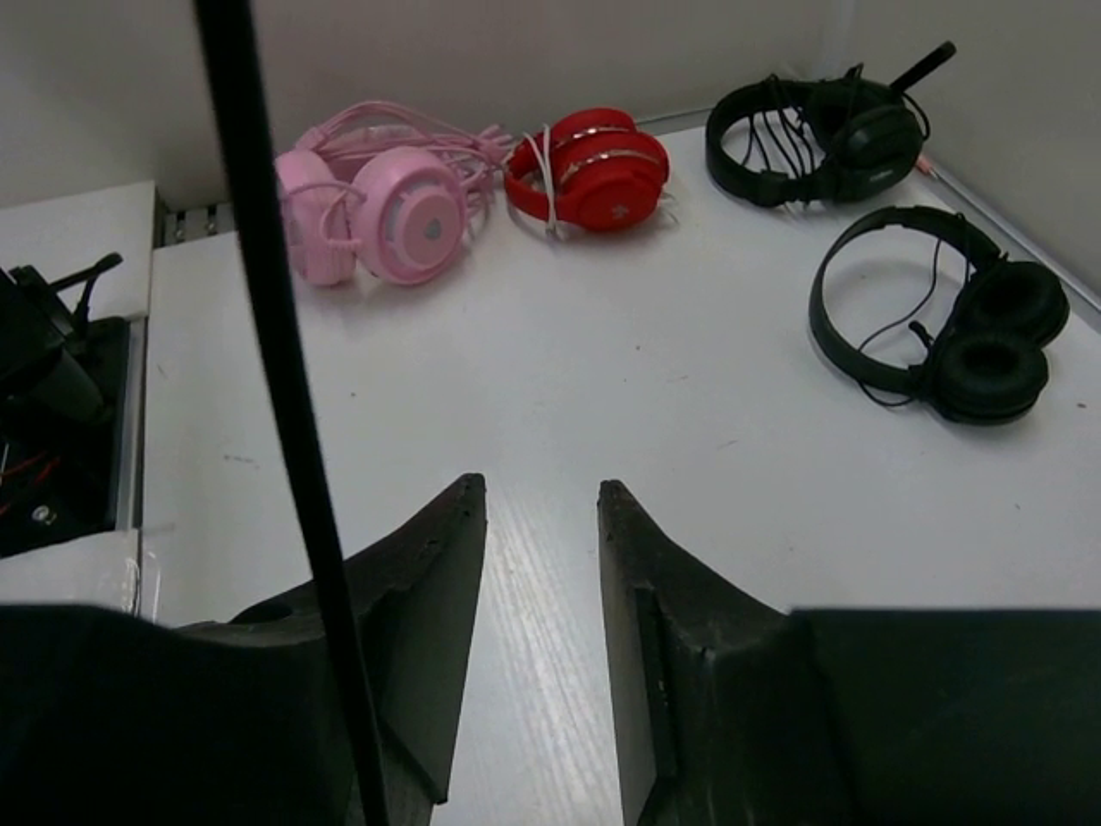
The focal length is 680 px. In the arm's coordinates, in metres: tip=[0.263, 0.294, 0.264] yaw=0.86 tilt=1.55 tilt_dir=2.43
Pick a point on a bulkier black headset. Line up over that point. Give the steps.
Bulkier black headset: at (981, 374)
Going straight down, the gripper lands at: (561, 754)
Gap right in the image ≈ 0.277 m
Gap up in the image ≈ 0.223 m
Image right, in the arm's axes = (cos(yaw), sin(yaw)) = (cos(0.86), sin(0.86)) = (0.652, 0.758)
Image up, in the arm's axes = (-sin(yaw), cos(yaw)) = (-0.758, 0.652)
Move = gap right × image right + gap up × image up = 0.277 × (0.652, 0.758) + 0.223 × (-0.758, 0.652) = (0.012, 0.355) m
Target = tip + move = (0.263, 0.294) + (0.012, 0.355) = (0.275, 0.649) m
Distance to move = √(0.012² + 0.355²) = 0.355 m
Already lined up (within 0.02 m)? 0.355 ≥ 0.02, so no
